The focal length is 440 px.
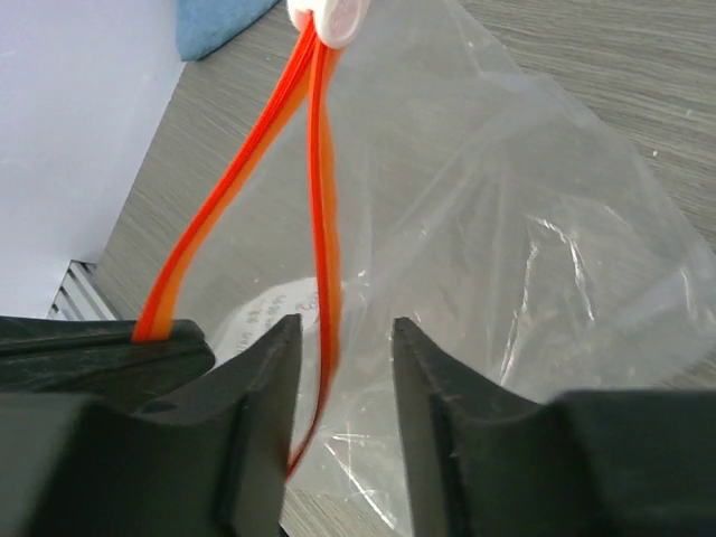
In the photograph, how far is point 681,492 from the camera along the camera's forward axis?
0.099ft

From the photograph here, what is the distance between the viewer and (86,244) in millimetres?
628

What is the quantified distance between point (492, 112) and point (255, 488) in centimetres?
30.3

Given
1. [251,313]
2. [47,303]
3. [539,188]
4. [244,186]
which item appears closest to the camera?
[539,188]

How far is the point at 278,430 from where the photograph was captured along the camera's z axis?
0.341 ft

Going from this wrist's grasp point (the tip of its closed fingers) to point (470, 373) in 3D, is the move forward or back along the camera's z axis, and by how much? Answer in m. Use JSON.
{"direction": "back", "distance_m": 0.055}

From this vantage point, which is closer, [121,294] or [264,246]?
[264,246]

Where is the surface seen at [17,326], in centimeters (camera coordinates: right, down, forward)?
(-9.3, 1.5, 12.1)

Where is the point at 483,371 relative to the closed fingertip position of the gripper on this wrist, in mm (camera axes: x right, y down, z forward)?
(89, 47, 141)

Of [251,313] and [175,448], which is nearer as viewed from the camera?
[175,448]

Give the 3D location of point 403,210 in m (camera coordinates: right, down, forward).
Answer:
(0.040, -0.049, 0.341)

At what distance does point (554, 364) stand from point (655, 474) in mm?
261

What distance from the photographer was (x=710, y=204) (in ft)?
0.778

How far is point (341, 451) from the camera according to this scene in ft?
1.118

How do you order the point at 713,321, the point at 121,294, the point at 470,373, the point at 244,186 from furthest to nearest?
the point at 121,294
the point at 244,186
the point at 713,321
the point at 470,373

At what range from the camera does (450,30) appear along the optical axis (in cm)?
34.1

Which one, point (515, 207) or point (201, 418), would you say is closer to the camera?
point (201, 418)

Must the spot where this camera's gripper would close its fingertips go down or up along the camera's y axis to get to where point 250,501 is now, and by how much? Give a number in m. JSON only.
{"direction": "down", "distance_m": 0.022}

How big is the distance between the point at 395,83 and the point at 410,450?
327 mm

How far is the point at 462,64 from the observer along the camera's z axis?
332 mm

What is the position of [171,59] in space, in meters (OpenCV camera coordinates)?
(-0.232, -0.276, 0.561)

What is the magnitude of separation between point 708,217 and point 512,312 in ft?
0.382

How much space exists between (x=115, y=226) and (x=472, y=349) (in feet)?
1.630

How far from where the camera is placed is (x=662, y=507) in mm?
30

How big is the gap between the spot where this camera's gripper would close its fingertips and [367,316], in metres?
0.196

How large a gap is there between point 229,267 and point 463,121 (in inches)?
10.19

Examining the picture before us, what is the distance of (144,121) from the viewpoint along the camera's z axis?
1.879 feet
